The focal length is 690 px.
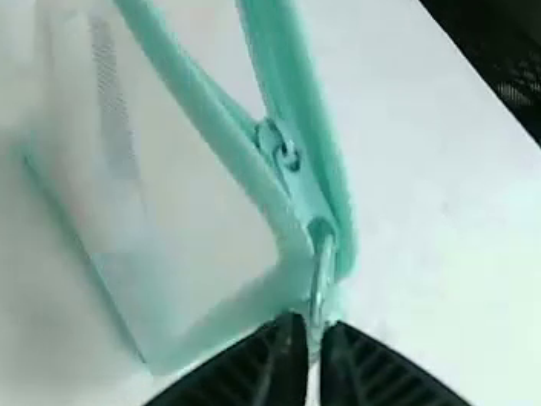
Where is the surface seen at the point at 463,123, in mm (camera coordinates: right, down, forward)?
(143, -60, 503)

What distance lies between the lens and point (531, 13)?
721mm

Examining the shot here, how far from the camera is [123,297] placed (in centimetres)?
31.9

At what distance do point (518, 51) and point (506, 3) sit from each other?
0.055 metres

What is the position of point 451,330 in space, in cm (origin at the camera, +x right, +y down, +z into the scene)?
(11.4, 8.0, 42.5)

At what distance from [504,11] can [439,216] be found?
1.265 feet

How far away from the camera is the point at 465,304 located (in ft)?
1.440

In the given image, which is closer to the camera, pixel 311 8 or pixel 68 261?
pixel 68 261

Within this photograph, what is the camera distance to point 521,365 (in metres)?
0.445

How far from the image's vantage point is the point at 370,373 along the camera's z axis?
0.119 meters

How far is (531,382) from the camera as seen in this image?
444 mm

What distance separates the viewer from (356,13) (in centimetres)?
48.8

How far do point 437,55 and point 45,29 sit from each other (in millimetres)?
282

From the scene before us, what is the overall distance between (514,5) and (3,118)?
1.887 ft

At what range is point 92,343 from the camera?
31.8cm

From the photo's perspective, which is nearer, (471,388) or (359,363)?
(359,363)

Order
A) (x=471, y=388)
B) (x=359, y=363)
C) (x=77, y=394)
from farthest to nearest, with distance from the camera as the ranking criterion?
(x=471, y=388) → (x=77, y=394) → (x=359, y=363)

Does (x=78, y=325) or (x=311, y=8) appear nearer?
(x=78, y=325)

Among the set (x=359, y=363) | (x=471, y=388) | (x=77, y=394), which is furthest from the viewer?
(x=471, y=388)

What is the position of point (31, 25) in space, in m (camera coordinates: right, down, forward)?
(-0.116, -0.087, 0.362)

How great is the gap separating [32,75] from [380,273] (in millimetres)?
216

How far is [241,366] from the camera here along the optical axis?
0.397 ft
